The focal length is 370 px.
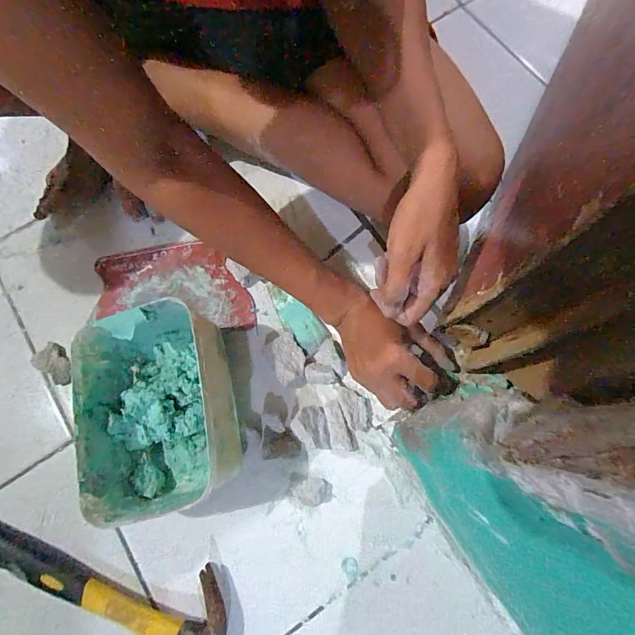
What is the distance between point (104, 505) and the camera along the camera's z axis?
0.35 meters

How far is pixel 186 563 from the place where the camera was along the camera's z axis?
393mm

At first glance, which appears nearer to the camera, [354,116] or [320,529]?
[354,116]

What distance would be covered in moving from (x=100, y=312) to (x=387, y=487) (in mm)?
400

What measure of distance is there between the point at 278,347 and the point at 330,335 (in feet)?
0.21

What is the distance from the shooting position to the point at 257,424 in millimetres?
428

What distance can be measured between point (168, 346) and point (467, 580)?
0.41 metres

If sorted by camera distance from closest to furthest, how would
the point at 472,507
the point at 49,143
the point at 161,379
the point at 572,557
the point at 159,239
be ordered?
the point at 572,557, the point at 472,507, the point at 161,379, the point at 159,239, the point at 49,143

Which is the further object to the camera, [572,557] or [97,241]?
[97,241]

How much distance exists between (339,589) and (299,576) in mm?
44

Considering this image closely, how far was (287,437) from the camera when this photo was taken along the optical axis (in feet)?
1.37

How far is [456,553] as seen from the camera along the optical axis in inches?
15.21

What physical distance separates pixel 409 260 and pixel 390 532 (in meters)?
0.30

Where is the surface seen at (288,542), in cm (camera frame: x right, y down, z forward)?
(-3.1, 24.2, 39.7)

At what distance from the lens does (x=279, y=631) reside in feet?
1.23

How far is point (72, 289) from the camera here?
48.6 centimetres

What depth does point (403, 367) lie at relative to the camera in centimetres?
33.3

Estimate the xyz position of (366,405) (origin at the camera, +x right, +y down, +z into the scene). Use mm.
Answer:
(55, 98, 412)

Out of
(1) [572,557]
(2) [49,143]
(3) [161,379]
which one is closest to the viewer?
(1) [572,557]

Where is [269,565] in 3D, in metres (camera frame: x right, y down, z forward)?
(-0.051, 0.263, 0.391)

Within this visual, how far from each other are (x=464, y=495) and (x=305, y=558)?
0.18 m

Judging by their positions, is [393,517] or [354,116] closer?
[354,116]

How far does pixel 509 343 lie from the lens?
31.1cm
